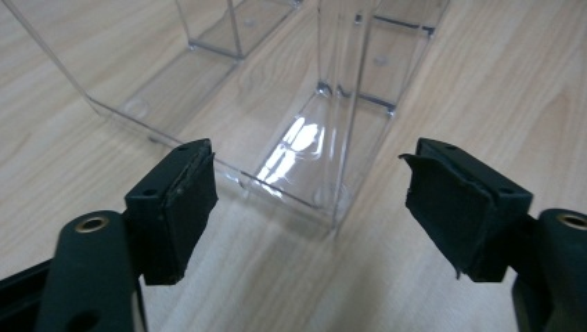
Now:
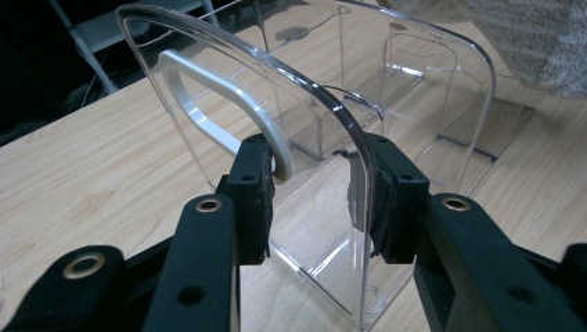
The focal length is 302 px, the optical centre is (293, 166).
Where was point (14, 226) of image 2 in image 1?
out of view
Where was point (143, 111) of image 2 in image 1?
out of view
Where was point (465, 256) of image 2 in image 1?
on the gripper
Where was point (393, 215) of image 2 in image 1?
on the gripper
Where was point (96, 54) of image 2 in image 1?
out of view
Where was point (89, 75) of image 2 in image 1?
out of view
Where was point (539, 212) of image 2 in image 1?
[472, 69]
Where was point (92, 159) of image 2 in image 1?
out of view
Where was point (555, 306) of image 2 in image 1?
on the gripper
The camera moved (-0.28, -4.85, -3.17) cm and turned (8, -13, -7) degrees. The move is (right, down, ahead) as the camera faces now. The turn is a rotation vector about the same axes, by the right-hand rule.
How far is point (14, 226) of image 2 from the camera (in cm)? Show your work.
In image 1: out of view, so can't triangulate
Depth ≈ 25.2 cm
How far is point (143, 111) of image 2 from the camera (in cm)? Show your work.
In image 1: out of view, so can't triangulate
Depth ≈ 34.7 cm
